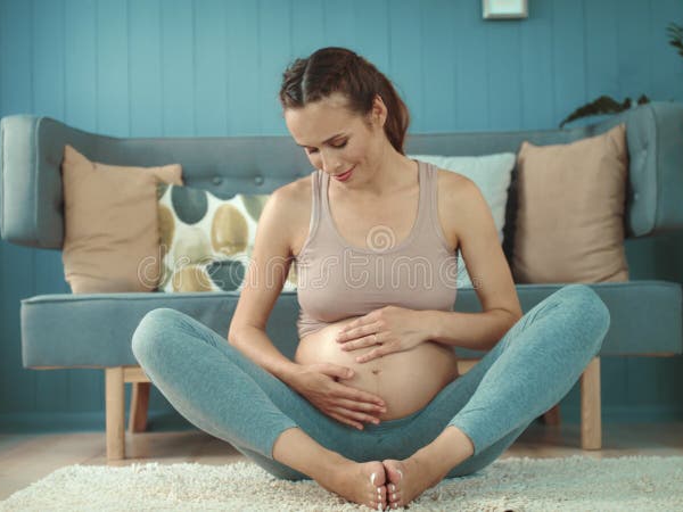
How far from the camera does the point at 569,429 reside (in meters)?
3.06

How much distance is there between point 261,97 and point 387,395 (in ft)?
6.66

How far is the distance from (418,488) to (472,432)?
0.13m

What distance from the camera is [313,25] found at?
11.3 feet

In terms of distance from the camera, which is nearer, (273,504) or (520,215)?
(273,504)

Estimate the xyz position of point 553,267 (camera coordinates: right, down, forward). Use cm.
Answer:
(68, 4, 282)

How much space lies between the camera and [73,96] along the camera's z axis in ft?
11.1

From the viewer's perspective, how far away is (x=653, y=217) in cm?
267

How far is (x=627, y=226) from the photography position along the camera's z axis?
2.85m

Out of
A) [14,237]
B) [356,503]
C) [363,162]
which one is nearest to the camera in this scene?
[356,503]

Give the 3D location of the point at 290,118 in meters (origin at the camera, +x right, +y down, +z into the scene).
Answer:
(-0.10, -0.26, 1.65)

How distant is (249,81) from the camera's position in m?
3.44

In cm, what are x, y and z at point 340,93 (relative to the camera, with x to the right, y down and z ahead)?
(0, -31, 165)

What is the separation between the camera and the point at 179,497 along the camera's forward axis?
70.2 inches

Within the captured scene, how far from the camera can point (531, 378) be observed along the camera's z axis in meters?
1.53

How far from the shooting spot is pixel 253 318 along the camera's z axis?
184 centimetres

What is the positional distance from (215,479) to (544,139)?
181 cm

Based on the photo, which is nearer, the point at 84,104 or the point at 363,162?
the point at 363,162

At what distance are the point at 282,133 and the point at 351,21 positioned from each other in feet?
1.73

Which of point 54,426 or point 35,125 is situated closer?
point 35,125

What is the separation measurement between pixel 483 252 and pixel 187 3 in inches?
83.7

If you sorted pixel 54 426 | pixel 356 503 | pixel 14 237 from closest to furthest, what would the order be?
1. pixel 356 503
2. pixel 14 237
3. pixel 54 426

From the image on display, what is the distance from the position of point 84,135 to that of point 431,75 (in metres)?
1.36
